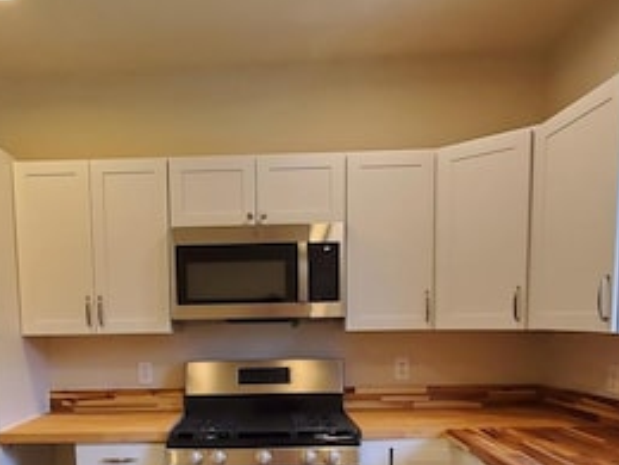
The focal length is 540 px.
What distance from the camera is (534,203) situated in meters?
2.34

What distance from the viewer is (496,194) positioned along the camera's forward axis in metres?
2.45

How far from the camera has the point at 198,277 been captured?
2407 mm

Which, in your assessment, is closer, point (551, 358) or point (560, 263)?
point (560, 263)

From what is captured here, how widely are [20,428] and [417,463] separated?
1.74 m

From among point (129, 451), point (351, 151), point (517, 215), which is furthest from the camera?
point (351, 151)

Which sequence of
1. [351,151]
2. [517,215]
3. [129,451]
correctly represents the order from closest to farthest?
[129,451] → [517,215] → [351,151]

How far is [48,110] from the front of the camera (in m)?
2.80

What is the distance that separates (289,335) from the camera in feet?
8.86

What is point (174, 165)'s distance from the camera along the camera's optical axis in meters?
2.52

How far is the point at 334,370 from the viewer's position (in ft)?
8.63

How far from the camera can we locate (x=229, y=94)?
287cm

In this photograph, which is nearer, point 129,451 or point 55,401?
point 129,451

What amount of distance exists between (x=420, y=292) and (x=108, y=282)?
1445mm

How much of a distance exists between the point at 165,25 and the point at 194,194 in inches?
26.9

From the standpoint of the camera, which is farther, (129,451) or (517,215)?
(517,215)

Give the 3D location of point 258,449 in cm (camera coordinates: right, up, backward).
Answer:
(-21, -87, -198)

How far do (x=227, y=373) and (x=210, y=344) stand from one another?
0.59 ft

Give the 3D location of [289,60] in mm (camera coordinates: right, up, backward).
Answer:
(-132, 760, -2885)

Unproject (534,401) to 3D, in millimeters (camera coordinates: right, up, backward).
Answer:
(1117, -890, -2714)

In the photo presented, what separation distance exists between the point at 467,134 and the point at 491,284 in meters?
0.84

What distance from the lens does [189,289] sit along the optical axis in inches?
94.1

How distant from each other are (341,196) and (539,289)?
92 centimetres
